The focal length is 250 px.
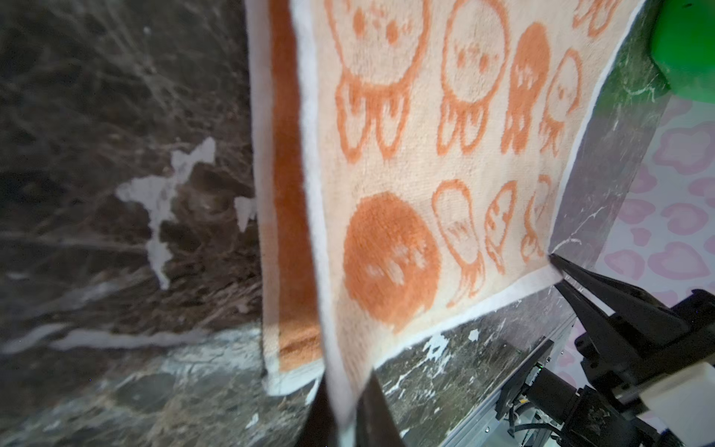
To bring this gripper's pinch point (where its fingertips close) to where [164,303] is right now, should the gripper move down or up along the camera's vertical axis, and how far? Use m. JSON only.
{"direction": "up", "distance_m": 0.027}

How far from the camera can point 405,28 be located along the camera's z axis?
0.089 metres

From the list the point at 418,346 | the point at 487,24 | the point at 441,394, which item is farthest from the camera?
the point at 441,394

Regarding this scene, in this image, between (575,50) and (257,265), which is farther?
(575,50)

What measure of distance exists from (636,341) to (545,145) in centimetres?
15.0

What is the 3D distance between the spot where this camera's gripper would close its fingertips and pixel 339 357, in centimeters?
1.0

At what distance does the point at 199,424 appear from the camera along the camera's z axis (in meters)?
0.101

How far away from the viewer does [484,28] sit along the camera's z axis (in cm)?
11.1

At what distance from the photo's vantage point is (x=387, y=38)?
8.7 cm

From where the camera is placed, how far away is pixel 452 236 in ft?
0.459

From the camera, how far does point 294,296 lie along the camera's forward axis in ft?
0.348

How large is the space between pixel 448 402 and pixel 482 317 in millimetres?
101

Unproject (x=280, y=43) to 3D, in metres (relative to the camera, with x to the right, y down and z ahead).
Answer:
(-0.020, -0.050, 0.074)

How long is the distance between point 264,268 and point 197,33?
7.0 cm

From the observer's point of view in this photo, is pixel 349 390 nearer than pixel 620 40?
Yes

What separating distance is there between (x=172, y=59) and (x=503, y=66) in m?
0.143

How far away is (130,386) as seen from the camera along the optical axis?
0.082m

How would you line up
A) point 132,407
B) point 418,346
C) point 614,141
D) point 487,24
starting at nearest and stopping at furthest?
1. point 132,407
2. point 487,24
3. point 418,346
4. point 614,141

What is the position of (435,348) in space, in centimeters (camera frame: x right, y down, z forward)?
(7.3, 9.8, 20.8)

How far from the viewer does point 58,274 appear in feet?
0.210

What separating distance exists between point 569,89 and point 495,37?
0.107 m

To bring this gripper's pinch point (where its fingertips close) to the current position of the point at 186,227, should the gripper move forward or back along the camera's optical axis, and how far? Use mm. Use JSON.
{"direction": "back", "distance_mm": 17}

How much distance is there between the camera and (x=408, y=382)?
0.655 feet

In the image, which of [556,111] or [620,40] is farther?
[620,40]

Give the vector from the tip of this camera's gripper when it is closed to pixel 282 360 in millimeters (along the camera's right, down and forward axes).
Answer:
(-29, 8, 21)

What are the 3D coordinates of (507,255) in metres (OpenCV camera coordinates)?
(0.120, 0.023, 0.188)

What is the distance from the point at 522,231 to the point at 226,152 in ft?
0.692
